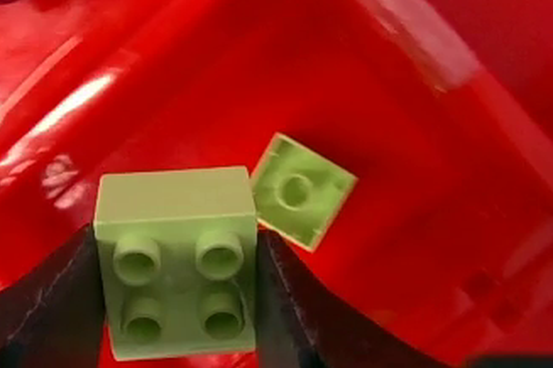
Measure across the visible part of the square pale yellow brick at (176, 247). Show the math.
Real span ≈ 4.1 cm
Endpoints: (172, 170), (182, 357)
Span in the image = √((182 - 172)² + (357 - 170)²) = 187 px
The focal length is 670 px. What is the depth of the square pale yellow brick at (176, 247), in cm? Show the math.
Depth = focal length · real span / span in the image = 670 · 4.1 / 187 = 14.7 cm
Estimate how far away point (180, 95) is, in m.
0.25
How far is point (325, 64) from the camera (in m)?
0.25
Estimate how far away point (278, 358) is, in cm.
10.0
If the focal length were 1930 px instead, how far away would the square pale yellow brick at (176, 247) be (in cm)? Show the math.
Depth = focal length · real span / span in the image = 1930 · 4.1 / 187 = 42.3 cm
